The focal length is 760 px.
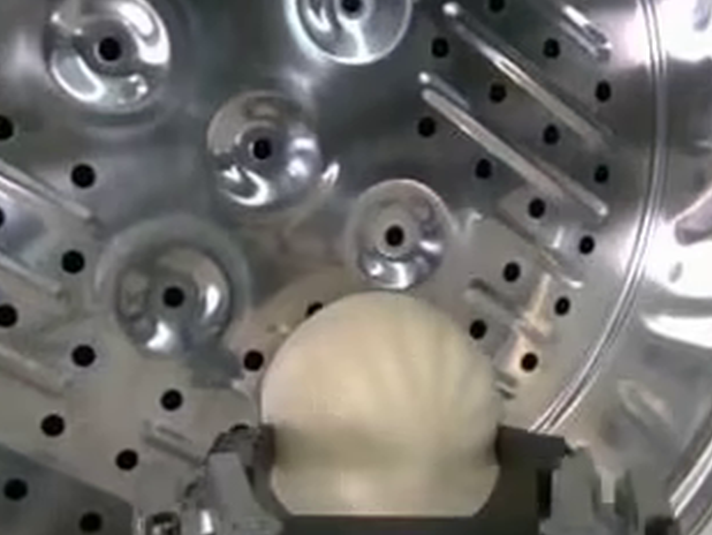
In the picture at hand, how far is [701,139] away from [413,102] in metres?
0.10

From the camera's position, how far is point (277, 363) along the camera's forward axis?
24.3 centimetres

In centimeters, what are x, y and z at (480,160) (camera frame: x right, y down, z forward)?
(4.2, -3.6, 25.5)

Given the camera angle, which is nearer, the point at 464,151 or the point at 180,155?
the point at 180,155

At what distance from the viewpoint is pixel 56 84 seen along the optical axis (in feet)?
0.69

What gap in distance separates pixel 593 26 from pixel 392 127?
80 millimetres

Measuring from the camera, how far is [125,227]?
0.734ft

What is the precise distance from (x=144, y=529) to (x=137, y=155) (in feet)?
0.37

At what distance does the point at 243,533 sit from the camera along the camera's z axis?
0.15 meters

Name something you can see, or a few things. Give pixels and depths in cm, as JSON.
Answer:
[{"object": "perforated tray", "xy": [70, 185], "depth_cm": 21.7}]

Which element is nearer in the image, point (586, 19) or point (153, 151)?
point (153, 151)

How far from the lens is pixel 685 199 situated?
259mm

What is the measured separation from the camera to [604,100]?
0.865 ft

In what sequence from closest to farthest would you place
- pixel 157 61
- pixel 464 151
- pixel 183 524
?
pixel 183 524, pixel 157 61, pixel 464 151

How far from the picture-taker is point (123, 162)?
22.0 cm

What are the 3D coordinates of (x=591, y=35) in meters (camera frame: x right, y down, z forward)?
(0.080, -0.079, 0.257)

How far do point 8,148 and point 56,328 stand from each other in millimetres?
54

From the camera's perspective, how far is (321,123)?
23.5cm
